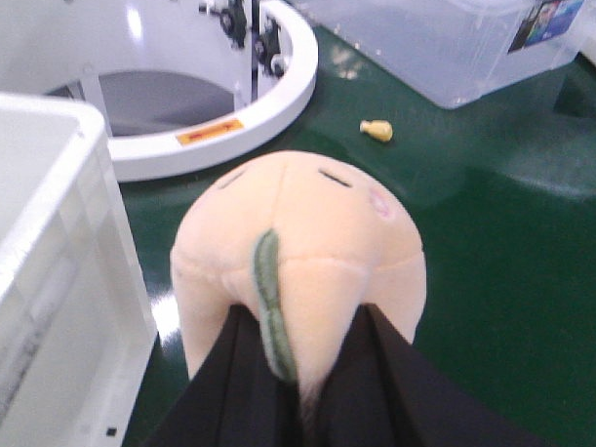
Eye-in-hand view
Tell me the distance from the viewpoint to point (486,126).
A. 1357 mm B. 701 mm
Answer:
B. 701 mm
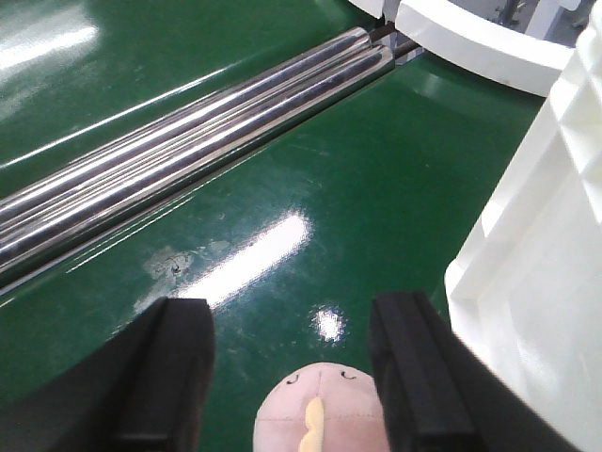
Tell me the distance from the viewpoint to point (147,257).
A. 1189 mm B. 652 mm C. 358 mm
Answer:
C. 358 mm
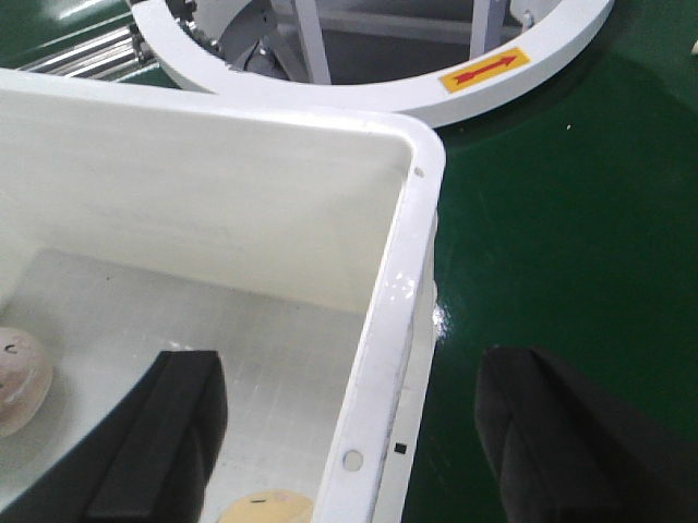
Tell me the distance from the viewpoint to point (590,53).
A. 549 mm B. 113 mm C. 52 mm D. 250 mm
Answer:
A. 549 mm
